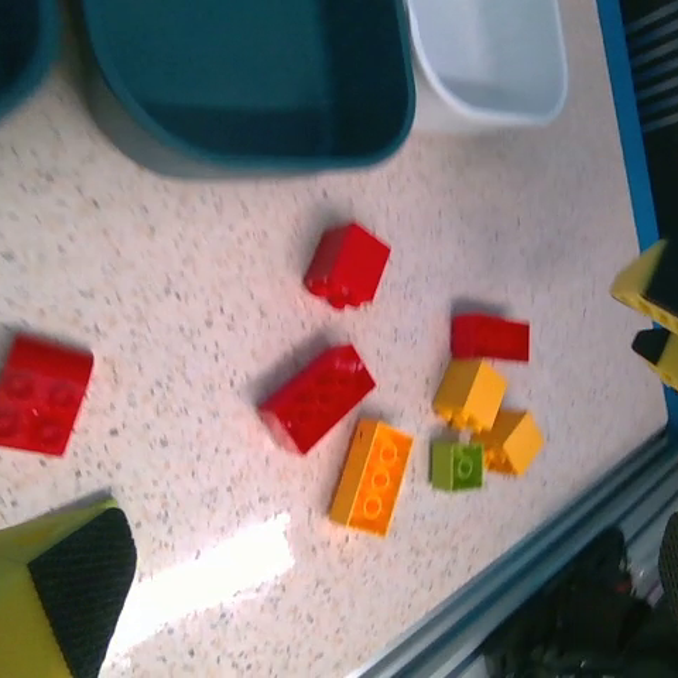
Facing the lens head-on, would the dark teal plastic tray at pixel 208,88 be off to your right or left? Right.
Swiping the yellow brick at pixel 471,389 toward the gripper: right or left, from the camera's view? Left.
